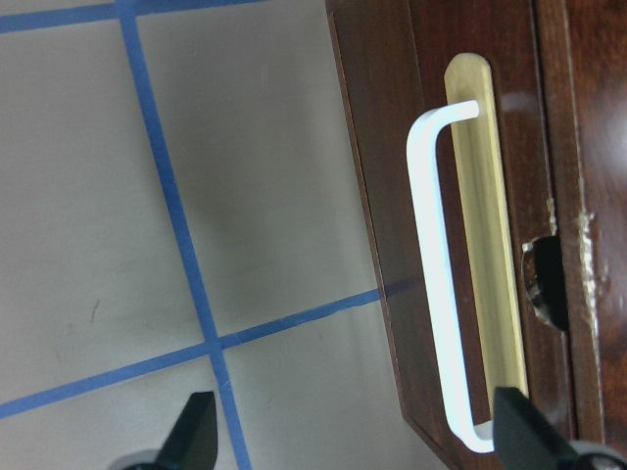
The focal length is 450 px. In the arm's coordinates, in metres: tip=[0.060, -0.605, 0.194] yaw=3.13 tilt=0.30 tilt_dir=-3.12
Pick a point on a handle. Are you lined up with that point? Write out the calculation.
Handle: pixel (427, 126)
Going straight down, the gripper lands at: (258, 288)
Error right in the picture ≈ 0.047 m
Error up in the picture ≈ 0.099 m
Picture right, in the arm's axes = (cos(yaw), sin(yaw)) = (cos(3.13), sin(3.13)) = (-1.000, 0.012)
Picture up, in the arm's axes = (-sin(yaw), cos(yaw)) = (-0.012, -1.000)
Move = error right · picture right + error up · picture up = 0.047 · (-1.000, 0.012) + 0.099 · (-0.012, -1.000) = (-0.048, -0.098) m
Target = tip + move = (0.060, -0.605) + (-0.048, -0.098) = (0.012, -0.703) m
Length of the move = √((-0.048)² + (-0.098)²) = 0.109 m
Lined up (within 0.02 m)? 0.109 ≥ 0.02, so no
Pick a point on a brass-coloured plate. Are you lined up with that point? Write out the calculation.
Brass-coloured plate: pixel (468, 75)
Going straight down, the gripper lands at: (258, 288)
Error right in the picture ≈ 0.068 m
Error up in the picture ≈ 0.121 m
Picture right, in the arm's axes = (cos(yaw), sin(yaw)) = (cos(3.13), sin(3.13)) = (-1.000, 0.012)
Picture up, in the arm's axes = (-sin(yaw), cos(yaw)) = (-0.012, -1.000)
Move = error right · picture right + error up · picture up = 0.068 · (-1.000, 0.012) + 0.121 · (-0.012, -1.000) = (-0.069, -0.120) m
Target = tip + move = (0.060, -0.605) + (-0.069, -0.120) = (-0.009, -0.725) m
Length of the move = √((-0.069)² + (-0.120)²) = 0.138 m
Lined up (within 0.02 m)? 0.138 ≥ 0.02, so no
